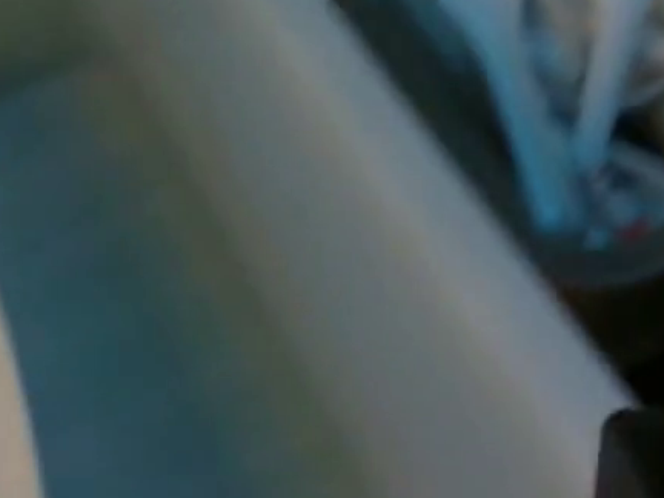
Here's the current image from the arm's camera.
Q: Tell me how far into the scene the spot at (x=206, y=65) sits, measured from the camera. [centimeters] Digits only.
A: 47.7
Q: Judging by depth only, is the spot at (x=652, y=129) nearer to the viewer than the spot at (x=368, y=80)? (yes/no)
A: no
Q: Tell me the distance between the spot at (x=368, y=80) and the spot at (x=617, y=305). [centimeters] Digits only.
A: 11.3
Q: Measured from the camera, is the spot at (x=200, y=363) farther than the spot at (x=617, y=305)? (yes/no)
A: yes
